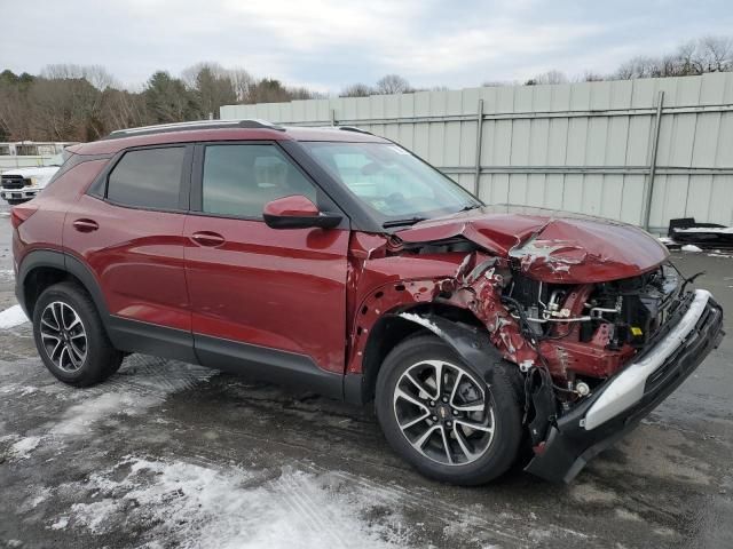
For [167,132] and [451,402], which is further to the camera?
[167,132]

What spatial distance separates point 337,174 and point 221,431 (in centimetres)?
174

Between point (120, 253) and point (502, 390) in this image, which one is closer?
point (502, 390)

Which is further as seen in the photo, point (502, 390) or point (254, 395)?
point (254, 395)

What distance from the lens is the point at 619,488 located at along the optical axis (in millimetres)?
2781

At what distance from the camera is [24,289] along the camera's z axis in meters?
4.37

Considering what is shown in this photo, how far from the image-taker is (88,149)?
13.7 feet

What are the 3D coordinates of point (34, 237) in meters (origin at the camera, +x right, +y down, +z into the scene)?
(-2.49, -0.28, 4.17)

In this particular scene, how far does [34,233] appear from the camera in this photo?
4.17m

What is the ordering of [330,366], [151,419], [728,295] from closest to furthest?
[330,366], [151,419], [728,295]

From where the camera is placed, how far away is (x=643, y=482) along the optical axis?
284 centimetres

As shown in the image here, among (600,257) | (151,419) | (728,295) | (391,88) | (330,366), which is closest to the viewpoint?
(600,257)

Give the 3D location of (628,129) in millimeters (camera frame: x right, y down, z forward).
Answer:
(4805, -2660, 10203)

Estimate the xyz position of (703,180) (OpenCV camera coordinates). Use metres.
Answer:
(5.98, -1.67, 9.85)

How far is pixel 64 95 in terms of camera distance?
60.9 m

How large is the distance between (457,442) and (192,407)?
1.97 m

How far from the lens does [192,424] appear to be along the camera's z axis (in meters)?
3.57

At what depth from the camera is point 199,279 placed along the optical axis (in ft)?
11.1

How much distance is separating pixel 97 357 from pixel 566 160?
9.41 m

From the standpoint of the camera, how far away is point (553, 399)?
95.3 inches

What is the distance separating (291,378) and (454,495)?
1101 millimetres

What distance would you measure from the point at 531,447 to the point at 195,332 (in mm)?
2150

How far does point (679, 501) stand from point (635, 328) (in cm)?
92
